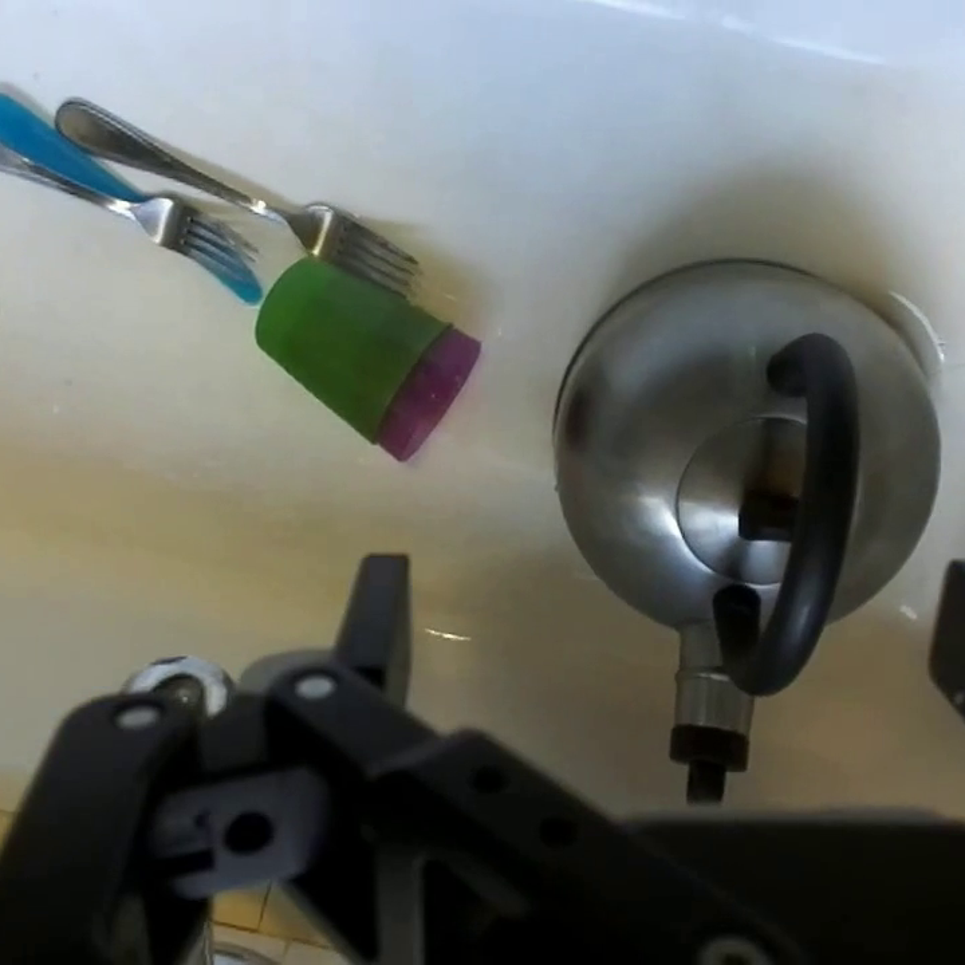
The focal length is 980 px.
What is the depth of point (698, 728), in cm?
45.4
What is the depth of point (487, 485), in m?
0.576
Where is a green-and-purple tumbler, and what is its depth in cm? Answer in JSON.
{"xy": [366, 350], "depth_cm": 49.1}
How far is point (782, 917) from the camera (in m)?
0.084
